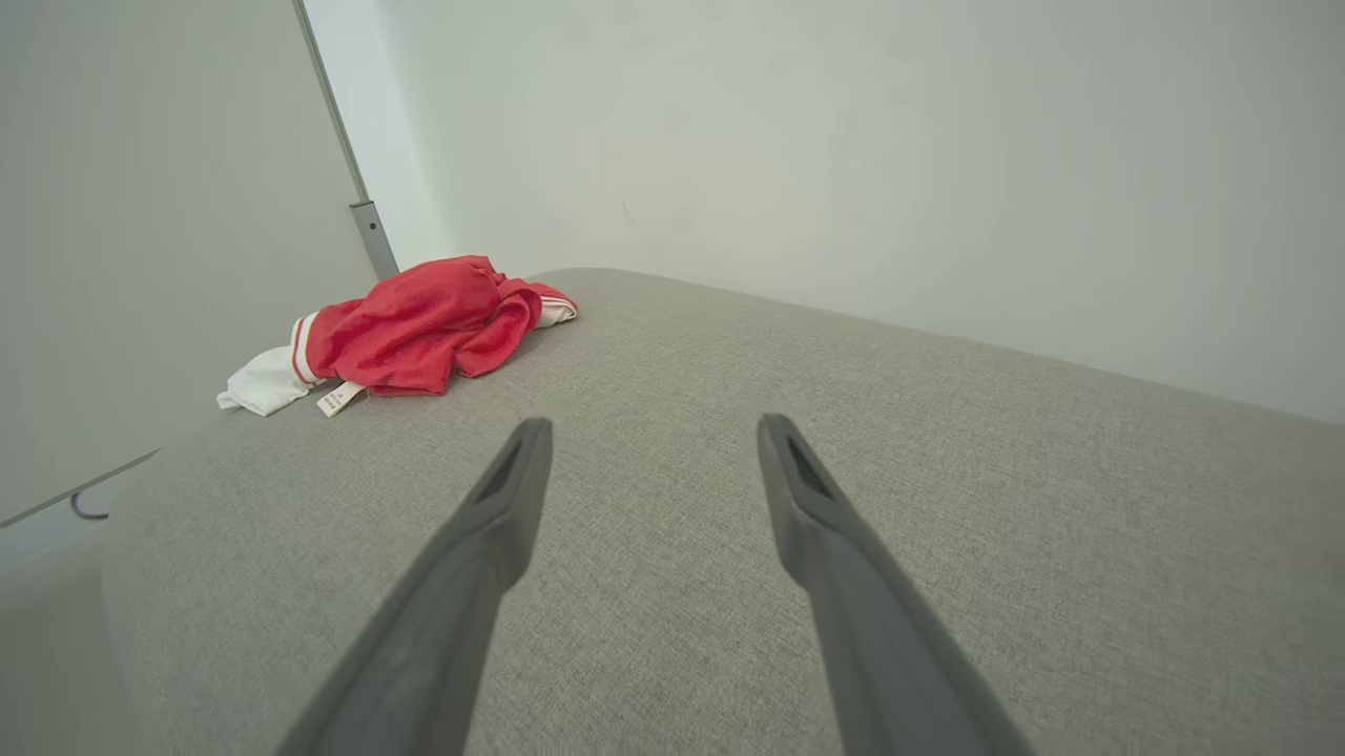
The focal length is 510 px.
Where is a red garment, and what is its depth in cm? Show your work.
Location: (446, 316)
Edge pixels: (403, 272), (450, 374)
Size in pixels = sqrt((450 - 403)^2 + (374 - 272)^2) = 112 px
Physical size ≈ 8.4 cm
Depth = focal length * physical size / size in pixels = 510 * 8.4 / 112 = 38.2 cm
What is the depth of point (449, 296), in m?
0.366
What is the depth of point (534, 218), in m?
0.870
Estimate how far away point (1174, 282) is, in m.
0.397
